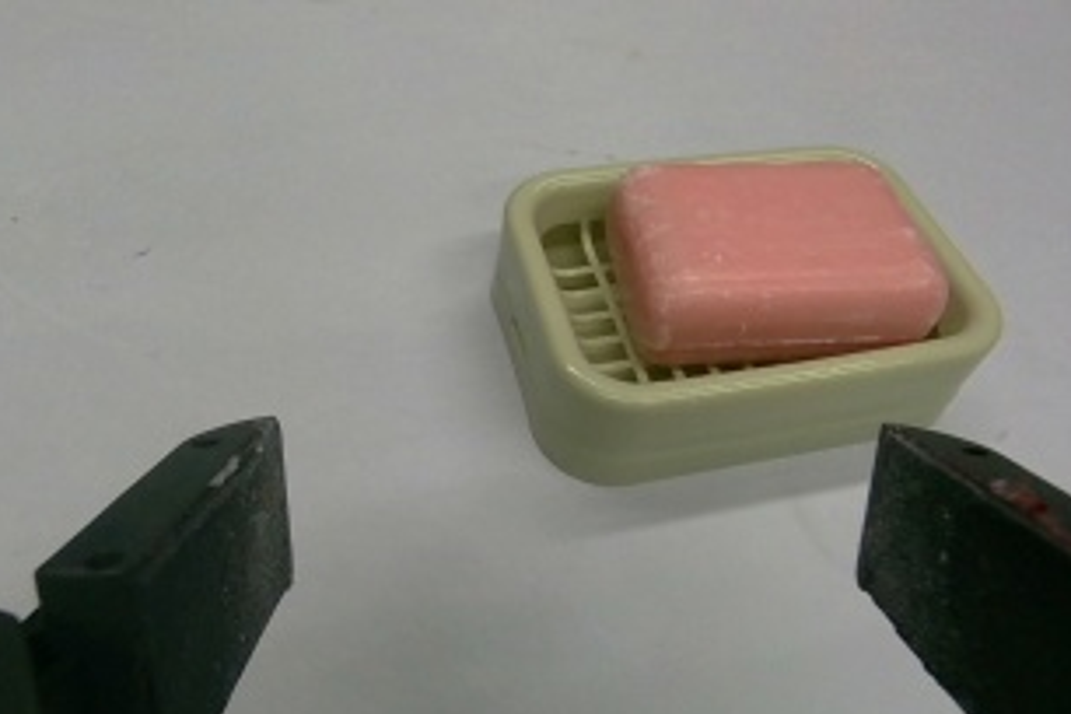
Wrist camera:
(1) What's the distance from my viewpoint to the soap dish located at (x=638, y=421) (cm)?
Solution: 17.7
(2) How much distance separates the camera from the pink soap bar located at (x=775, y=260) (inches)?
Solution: 7.2
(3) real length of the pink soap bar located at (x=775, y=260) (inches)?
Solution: 3.1
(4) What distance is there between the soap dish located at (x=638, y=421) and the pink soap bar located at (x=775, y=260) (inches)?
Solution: 2.0
